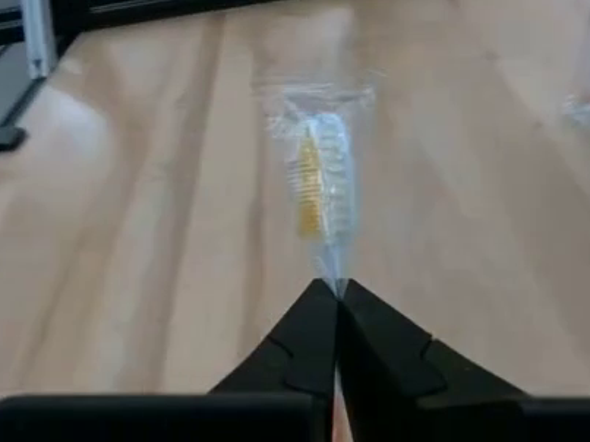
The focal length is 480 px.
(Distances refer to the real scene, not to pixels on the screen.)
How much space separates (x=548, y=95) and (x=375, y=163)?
14.3cm

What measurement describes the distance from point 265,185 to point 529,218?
0.159 metres

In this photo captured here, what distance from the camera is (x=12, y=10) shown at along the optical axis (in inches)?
22.92

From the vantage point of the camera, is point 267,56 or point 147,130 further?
point 267,56

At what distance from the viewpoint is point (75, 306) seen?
0.855ft

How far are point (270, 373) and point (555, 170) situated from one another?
0.280m

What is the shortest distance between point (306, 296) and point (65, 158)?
336 millimetres

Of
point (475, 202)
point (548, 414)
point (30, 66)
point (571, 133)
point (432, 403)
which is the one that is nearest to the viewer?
point (548, 414)

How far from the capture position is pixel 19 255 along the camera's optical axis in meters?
0.296

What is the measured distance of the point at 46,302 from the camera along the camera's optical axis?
10.43 inches

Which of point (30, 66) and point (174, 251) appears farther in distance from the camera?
point (30, 66)

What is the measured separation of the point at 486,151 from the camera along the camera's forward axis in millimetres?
308

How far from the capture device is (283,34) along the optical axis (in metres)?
0.478

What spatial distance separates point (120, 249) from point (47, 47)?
1.090 feet

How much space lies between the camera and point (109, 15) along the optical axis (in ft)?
1.816

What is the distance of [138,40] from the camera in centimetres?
51.8

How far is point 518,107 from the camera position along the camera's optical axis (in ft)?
1.103

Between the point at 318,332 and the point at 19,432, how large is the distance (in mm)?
49

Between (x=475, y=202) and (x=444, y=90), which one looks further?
(x=444, y=90)

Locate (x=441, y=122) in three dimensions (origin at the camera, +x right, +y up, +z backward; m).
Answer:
(0.104, 0.070, -0.338)

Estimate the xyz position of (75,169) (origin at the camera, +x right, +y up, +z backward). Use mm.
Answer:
(-167, 40, -357)

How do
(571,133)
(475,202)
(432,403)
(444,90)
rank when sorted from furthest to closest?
(444,90), (571,133), (475,202), (432,403)

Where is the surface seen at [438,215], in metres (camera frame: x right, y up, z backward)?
(0.082, 0.003, -0.274)
